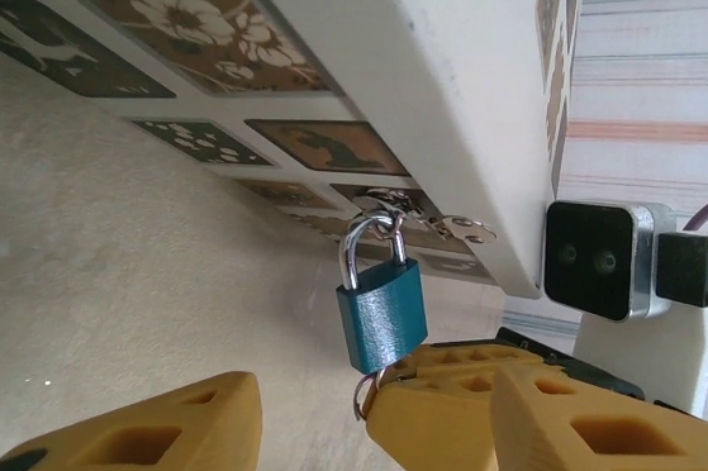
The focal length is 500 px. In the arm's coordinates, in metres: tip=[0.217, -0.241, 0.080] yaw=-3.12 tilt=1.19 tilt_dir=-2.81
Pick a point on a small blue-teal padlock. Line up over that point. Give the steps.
Small blue-teal padlock: pixel (380, 314)
Where the gripper would land: (121, 331)
Error right in the picture ≈ 0.035 m
Error up in the picture ≈ 0.000 m
Picture right, in the arm's axes = (cos(yaw), sin(yaw)) = (cos(-3.12), sin(-3.12)) = (-1.000, -0.022)
Picture up, in the arm's axes = (-sin(yaw), cos(yaw)) = (0.022, -1.000)
Move = error right × picture right + error up × picture up = 0.035 × (-1.000, -0.022) + 0.000 × (0.022, -1.000) = (-0.035, -0.001) m
New position = tip + move = (0.217, -0.241) + (-0.035, -0.001) = (0.182, -0.242) m
Length of the move = √((-0.035)² + (-0.001)²) = 0.035 m
Already lined up (within 0.02 m)? 0.035 ≥ 0.02, so no
